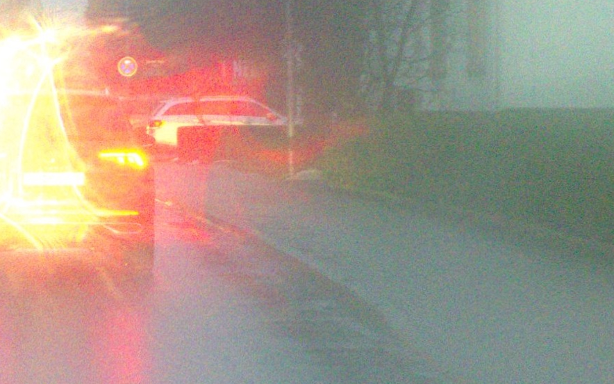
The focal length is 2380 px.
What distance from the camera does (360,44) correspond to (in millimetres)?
44122

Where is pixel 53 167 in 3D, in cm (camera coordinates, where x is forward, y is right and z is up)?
(1993, -213, 20)

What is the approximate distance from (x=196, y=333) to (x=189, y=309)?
203 centimetres

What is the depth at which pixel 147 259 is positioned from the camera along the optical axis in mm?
19958

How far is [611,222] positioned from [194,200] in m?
3.83

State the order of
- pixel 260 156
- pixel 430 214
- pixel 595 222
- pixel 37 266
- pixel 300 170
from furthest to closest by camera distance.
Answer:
1. pixel 260 156
2. pixel 300 170
3. pixel 430 214
4. pixel 595 222
5. pixel 37 266

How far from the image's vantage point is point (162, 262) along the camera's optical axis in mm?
19950

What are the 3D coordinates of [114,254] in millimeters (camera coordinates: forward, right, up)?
(19916, -1613, -521)

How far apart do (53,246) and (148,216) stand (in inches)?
33.1

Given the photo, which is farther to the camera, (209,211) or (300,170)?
(300,170)

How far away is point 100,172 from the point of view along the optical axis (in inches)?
787

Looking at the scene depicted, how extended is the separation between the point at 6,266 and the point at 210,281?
1714mm

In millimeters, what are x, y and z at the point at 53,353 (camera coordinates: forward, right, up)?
(19934, -2128, -1350)

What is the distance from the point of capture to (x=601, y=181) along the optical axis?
71.4ft

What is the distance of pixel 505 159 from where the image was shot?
84.8 ft

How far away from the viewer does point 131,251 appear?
1995cm

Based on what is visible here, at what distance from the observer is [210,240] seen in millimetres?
19977

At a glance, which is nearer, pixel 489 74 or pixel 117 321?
pixel 117 321

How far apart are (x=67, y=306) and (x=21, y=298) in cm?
40

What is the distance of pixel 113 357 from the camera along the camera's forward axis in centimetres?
1997

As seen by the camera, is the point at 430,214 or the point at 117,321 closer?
the point at 117,321

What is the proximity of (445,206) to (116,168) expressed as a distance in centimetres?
1008

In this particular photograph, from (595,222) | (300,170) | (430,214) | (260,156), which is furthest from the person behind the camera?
(260,156)
